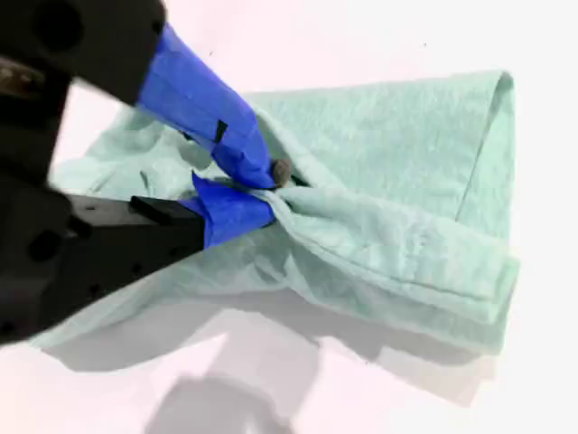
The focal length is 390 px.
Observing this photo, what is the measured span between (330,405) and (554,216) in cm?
11.0

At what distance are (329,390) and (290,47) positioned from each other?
0.697 ft

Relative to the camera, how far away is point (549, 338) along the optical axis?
0.13 m

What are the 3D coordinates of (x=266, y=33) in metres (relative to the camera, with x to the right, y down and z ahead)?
(-0.028, -0.130, 0.264)

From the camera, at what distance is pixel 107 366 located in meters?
0.19

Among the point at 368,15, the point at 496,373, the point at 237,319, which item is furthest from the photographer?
the point at 368,15

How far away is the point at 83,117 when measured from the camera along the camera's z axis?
315 millimetres

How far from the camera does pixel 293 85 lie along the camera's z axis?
230 mm

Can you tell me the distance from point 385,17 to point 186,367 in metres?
0.22

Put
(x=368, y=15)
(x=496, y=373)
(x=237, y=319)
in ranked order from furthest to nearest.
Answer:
(x=368, y=15) → (x=237, y=319) → (x=496, y=373)

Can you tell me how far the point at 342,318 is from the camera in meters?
0.15

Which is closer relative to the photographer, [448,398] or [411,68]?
[448,398]

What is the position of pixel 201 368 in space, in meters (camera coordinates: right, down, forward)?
(-0.047, 0.076, 0.172)

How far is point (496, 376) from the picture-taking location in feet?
0.42

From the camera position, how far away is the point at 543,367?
124 millimetres

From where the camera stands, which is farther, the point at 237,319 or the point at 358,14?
the point at 358,14

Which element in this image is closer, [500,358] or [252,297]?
[500,358]

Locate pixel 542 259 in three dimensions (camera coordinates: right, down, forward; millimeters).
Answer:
(81, 19, 138)

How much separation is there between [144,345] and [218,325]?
41 millimetres

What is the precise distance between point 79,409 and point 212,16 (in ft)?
0.96

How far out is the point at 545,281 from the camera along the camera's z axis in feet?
0.44

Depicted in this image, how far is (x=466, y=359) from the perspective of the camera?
133mm

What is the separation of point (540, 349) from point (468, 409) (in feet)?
0.10
